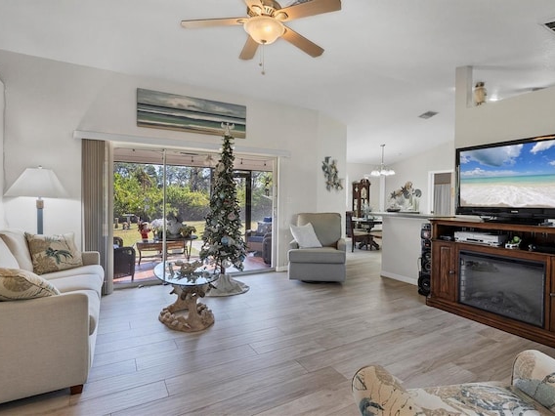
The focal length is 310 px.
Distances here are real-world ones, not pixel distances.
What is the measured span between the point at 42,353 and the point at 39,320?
0.20 meters

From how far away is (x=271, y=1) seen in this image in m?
2.07

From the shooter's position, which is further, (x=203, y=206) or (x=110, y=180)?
(x=203, y=206)

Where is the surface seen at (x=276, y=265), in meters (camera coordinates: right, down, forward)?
(-0.02, 0.99, 5.36)

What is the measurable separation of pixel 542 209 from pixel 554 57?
76.3 inches

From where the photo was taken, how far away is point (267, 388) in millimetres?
2045

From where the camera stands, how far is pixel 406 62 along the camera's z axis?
3738 mm

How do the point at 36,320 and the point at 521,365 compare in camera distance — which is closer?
the point at 521,365

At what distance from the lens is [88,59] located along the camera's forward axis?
12.2 ft

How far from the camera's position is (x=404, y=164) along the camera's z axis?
10.0m

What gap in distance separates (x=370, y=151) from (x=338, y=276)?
5248 millimetres

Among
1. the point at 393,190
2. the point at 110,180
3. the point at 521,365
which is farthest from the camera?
the point at 393,190

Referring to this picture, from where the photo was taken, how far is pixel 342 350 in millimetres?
2551

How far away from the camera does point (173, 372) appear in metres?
2.22

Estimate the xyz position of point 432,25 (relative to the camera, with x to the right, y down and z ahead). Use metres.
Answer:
(1.48, -1.74, 2.91)

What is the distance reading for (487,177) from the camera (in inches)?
128

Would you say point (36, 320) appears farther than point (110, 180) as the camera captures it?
No

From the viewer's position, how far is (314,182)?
568 centimetres

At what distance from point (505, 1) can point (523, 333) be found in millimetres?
2916

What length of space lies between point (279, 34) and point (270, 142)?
2.97 metres

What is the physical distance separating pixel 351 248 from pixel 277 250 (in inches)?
123

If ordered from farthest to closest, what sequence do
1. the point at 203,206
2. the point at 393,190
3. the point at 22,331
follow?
the point at 393,190
the point at 203,206
the point at 22,331

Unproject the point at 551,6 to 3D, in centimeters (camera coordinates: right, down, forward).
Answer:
(229, -168, 251)
